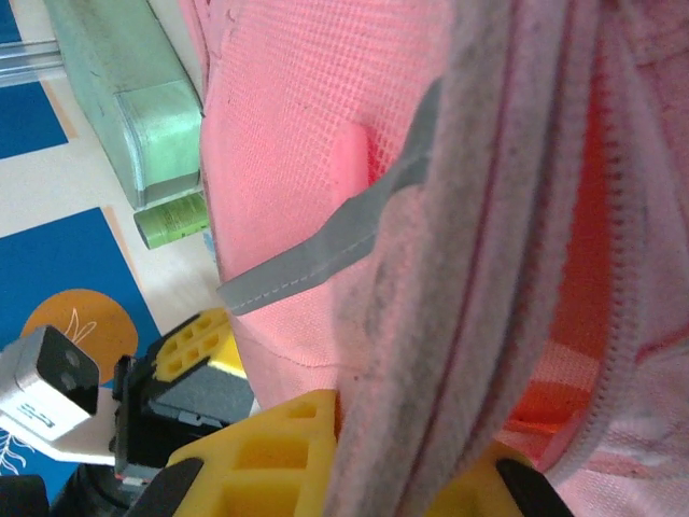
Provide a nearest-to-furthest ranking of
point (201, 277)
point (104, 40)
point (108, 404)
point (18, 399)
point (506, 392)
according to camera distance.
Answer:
point (506, 392) < point (18, 399) < point (108, 404) < point (104, 40) < point (201, 277)

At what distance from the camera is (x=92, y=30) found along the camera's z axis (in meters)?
0.46

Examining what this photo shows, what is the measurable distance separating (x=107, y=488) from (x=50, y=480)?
1.771ft

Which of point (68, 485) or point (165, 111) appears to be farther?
point (165, 111)

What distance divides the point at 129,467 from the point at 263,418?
0.559ft

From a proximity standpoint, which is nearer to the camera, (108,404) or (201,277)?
(108,404)

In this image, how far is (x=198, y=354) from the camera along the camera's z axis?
24.0 cm

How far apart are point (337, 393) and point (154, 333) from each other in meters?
0.72

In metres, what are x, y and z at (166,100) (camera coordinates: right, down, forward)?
(-0.196, -0.175, 0.467)

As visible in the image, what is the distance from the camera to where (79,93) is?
62.3 centimetres

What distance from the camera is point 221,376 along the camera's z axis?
22.8 cm

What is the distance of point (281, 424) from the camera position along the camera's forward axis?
0.242 feet

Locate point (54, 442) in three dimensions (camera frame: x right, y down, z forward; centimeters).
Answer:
(-14.7, 9.3, 21.3)

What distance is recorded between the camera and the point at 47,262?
64.9 centimetres

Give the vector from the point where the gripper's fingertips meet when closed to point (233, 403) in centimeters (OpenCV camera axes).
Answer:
(-6.4, 4.9, 14.6)

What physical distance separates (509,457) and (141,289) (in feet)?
2.45

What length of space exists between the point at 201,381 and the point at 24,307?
57.5 centimetres

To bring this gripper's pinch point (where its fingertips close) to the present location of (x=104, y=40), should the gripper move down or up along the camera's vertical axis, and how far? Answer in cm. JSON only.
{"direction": "up", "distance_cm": 27.3}

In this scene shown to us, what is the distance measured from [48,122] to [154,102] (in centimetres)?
32.3

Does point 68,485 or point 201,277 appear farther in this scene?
point 201,277

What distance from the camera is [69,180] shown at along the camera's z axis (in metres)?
0.67

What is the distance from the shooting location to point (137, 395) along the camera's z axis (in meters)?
0.24

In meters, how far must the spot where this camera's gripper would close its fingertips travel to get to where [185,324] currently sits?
0.19

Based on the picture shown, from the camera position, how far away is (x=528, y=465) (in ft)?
0.20

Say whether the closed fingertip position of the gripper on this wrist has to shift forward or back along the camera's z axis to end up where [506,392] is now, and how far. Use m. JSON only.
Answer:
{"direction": "back", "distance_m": 0.036}

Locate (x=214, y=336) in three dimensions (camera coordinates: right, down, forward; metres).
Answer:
(-0.073, 0.045, 0.242)

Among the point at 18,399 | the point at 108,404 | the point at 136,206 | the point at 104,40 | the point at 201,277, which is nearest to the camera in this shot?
the point at 18,399
